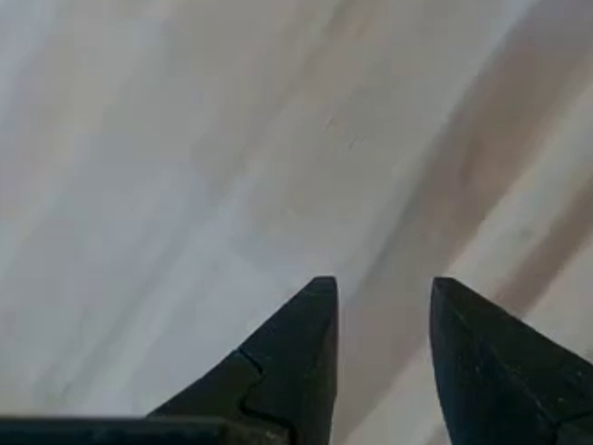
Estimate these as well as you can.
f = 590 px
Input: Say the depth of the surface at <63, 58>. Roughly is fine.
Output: approximately 29 cm
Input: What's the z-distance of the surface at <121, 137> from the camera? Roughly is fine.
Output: approximately 29 cm
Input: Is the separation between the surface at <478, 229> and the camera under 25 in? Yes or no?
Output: yes
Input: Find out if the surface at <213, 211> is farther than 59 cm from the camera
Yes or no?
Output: no
